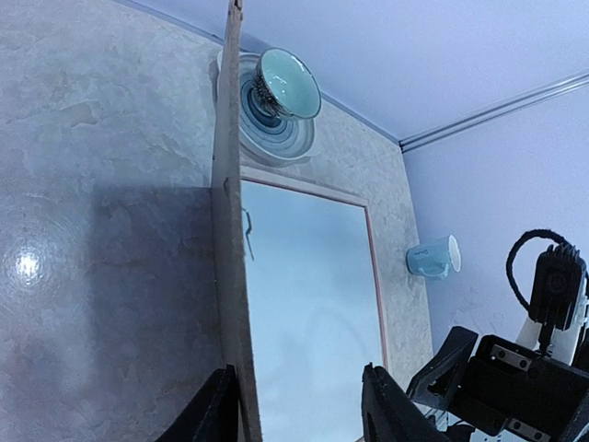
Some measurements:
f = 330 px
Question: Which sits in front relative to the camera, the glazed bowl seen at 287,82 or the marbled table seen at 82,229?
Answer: Between the glazed bowl seen at 287,82 and the marbled table seen at 82,229, the one closer to the camera is the marbled table.

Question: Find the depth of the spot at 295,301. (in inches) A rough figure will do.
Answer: The distance from the camera to the spot at 295,301 is 17 inches.

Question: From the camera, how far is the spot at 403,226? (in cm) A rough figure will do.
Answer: The spot at 403,226 appears at a camera distance of 75 centimeters.

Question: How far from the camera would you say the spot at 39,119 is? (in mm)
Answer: The distance between the lens and the spot at 39,119 is 240 millimeters.

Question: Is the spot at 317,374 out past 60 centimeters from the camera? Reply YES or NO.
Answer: NO

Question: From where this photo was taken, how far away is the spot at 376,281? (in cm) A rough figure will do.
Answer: The distance from the camera to the spot at 376,281 is 60 centimeters.

